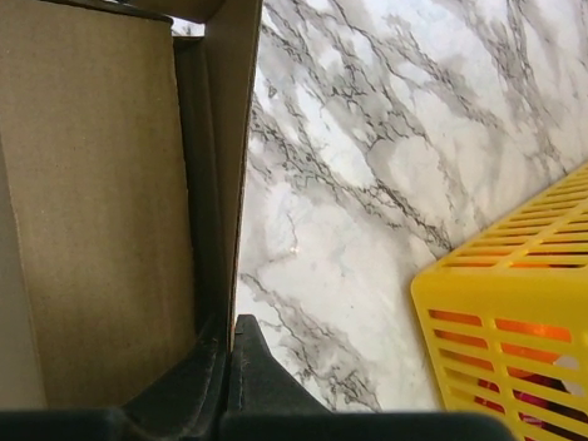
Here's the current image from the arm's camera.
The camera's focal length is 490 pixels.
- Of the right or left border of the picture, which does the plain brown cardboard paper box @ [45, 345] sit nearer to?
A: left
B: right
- A
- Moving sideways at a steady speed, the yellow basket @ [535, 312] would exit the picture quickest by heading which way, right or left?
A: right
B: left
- A
